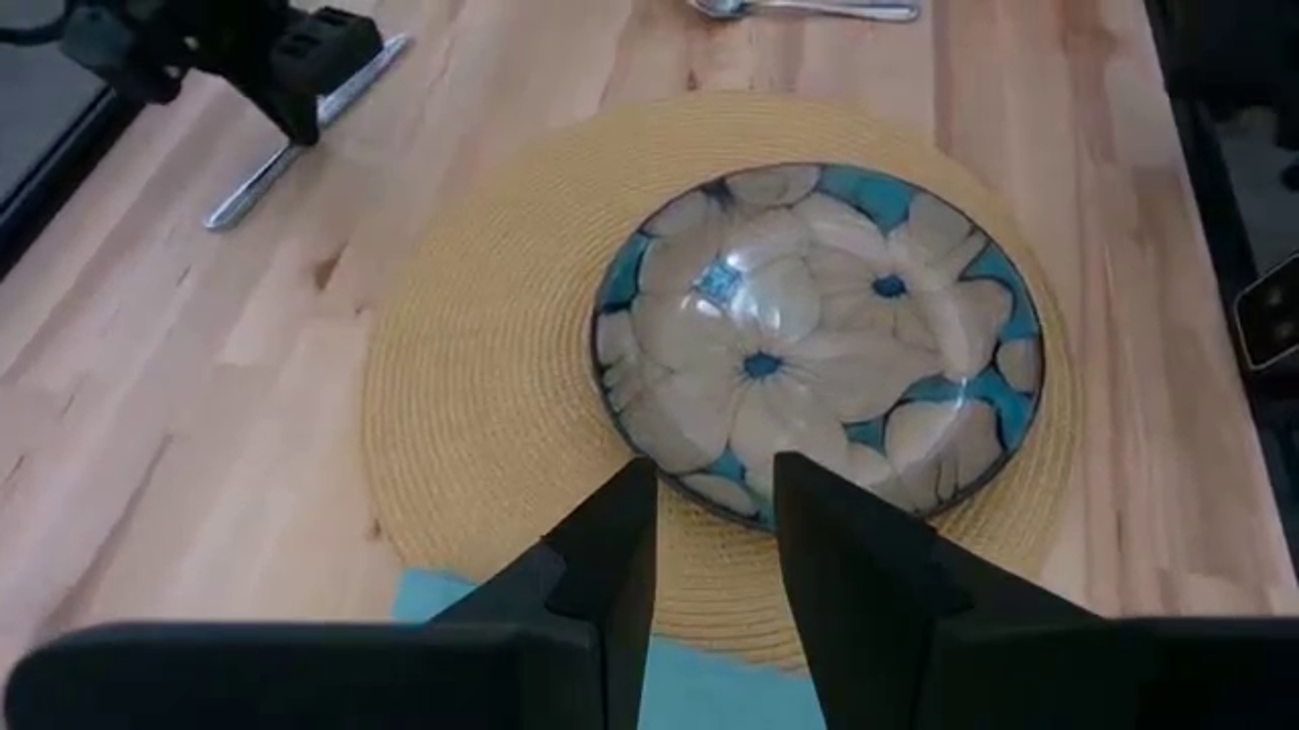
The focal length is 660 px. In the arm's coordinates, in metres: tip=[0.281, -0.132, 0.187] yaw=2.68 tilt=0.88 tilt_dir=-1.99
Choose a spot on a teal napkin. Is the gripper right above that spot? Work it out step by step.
Teal napkin: at (711, 692)
Where the gripper would land: (704, 646)
Offset right in the image ≈ 0.001 m
Offset up in the image ≈ -0.018 m
Image right, in the arm's axes = (cos(yaw), sin(yaw)) = (cos(2.68), sin(2.68)) = (-0.895, 0.445)
Image up, in the arm's axes = (-sin(yaw), cos(yaw)) = (-0.445, -0.895)
Move = offset right × image right + offset up × image up = 0.001 × (-0.895, 0.445) + (-0.018) × (-0.445, -0.895) = (0.007, 0.017) m
Goal = tip + move = (0.281, -0.132) + (0.007, 0.017) = (0.288, -0.115) m
Length of the move = √(0.007² + 0.017²) = 0.018 m
Lined up (within 0.02 m)? 0.018 < 0.02, so yes
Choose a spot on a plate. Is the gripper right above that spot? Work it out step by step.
Plate: at (818, 327)
Where the gripper would land: (704, 646)
Offset right in the image ≈ 0.064 m
Offset up in the image ≈ 0.151 m
Image right, in the arm's axes = (cos(yaw), sin(yaw)) = (cos(2.68), sin(2.68)) = (-0.895, 0.445)
Image up, in the arm's axes = (-sin(yaw), cos(yaw)) = (-0.445, -0.895)
Move = offset right × image right + offset up × image up = 0.064 × (-0.895, 0.445) + 0.151 × (-0.445, -0.895) = (-0.124, -0.107) m
Goal = tip + move = (0.281, -0.132) + (-0.124, -0.107) = (0.157, -0.239) m
Length of the move = √((-0.124)² + (-0.107)²) = 0.164 m
Lined up (within 0.02 m)? 0.164 ≥ 0.02, so no
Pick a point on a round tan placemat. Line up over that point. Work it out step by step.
Round tan placemat: at (494, 445)
Where the gripper would land: (704, 646)
Offset right in the image ≈ -0.103 m
Offset up in the image ≈ 0.097 m
Image right, in the arm's axes = (cos(yaw), sin(yaw)) = (cos(2.68), sin(2.68)) = (-0.895, 0.445)
Image up, in the arm's axes = (-sin(yaw), cos(yaw)) = (-0.445, -0.895)
Move = offset right × image right + offset up × image up = -0.103 × (-0.895, 0.445) + 0.097 × (-0.445, -0.895) = (0.049, -0.133) m
Goal = tip + move = (0.281, -0.132) + (0.049, -0.133) = (0.330, -0.265) m
Length of the move = √(0.049² + (-0.133)²) = 0.142 m
Already lined up (within 0.02 m)? 0.142 ≥ 0.02, so no
